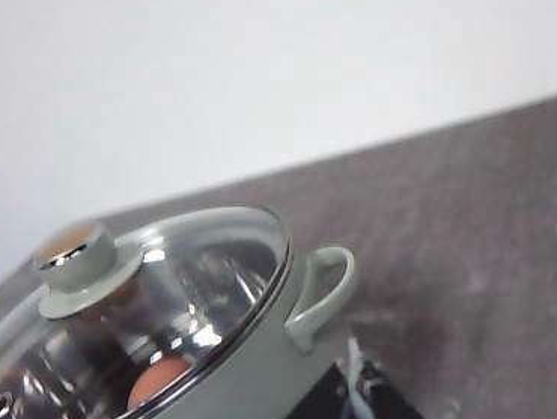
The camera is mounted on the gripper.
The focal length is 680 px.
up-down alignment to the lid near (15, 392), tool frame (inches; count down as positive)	7
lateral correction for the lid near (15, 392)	left
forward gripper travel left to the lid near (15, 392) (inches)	11
